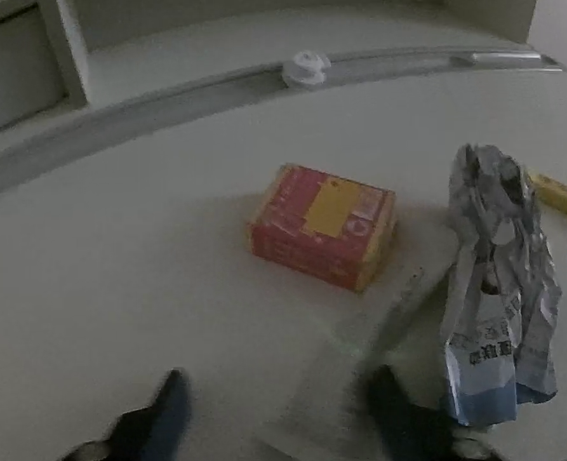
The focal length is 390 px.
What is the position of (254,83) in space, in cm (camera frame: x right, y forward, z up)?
(-2.0, 26.6, 10.6)

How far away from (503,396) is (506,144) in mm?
185

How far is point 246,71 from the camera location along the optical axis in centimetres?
27.6

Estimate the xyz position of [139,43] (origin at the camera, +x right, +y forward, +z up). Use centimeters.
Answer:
(-14.2, 34.3, 19.2)

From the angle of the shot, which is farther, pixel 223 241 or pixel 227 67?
pixel 227 67

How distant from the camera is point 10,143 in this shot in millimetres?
230

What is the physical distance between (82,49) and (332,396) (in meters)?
0.342

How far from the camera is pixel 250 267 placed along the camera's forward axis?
0.514 feet

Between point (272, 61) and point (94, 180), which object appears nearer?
point (94, 180)

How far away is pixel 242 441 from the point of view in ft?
0.361

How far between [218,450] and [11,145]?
9.87 inches

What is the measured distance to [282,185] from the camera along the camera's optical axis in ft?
0.535

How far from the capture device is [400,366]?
12.7cm

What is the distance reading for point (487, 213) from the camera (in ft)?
0.411

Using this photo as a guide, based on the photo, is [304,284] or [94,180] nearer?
[304,284]

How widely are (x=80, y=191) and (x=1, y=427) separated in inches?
5.05

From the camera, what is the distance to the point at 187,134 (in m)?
0.222

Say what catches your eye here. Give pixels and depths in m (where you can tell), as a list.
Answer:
- crumpled blue-and-silver bag (504, 299): 0.111 m
- white table (20, 350): 0.129 m
- flat clear plastic wrapper (339, 375)
